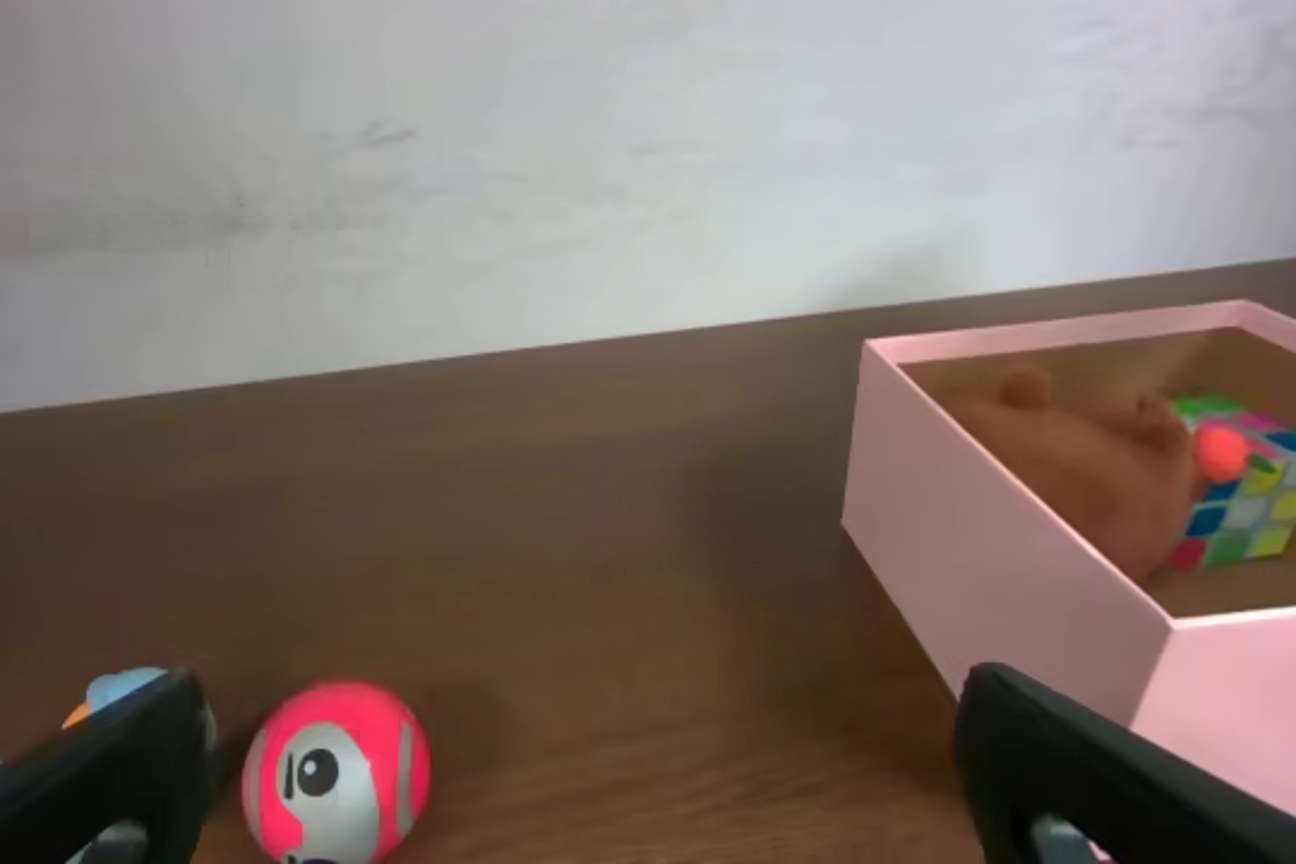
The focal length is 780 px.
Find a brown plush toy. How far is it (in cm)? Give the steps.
Location: (1100, 454)
Opposite edges: (1019, 373), (1186, 524)
Size in pixels = √((1186 - 1019)² + (524 - 373)²) = 225 px
True size ≈ 8.8 cm
Distance = focal length · true size / size in pixels = 780 · 8.8 / 225 = 30.5 cm
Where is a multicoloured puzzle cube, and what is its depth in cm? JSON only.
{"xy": [1249, 512], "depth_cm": 33.2}
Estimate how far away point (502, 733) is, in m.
0.302
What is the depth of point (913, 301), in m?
0.664
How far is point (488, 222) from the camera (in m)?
0.581
